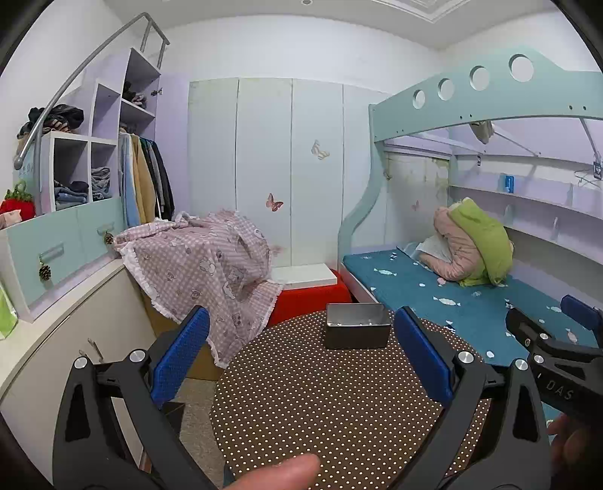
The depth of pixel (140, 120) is 1.15 meters.
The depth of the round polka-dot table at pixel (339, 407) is 0.32 meters.
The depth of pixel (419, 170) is 1.78 meters.
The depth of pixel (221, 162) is 1.50 meters.
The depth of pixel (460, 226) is 1.28 meters.
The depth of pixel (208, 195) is 1.54 meters.
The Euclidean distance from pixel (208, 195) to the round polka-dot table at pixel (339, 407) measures 1.56 meters.
